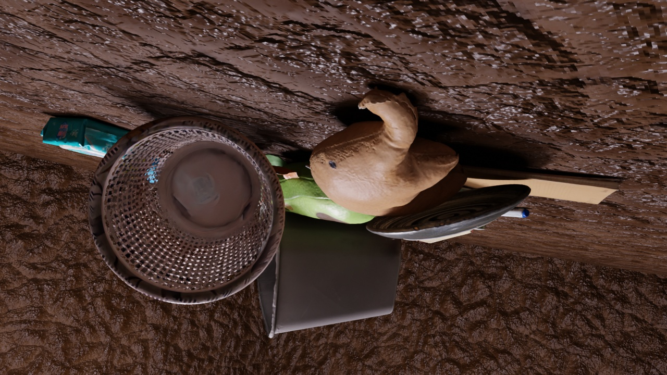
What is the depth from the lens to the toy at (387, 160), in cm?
44.3
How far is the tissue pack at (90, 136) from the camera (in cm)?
78.8
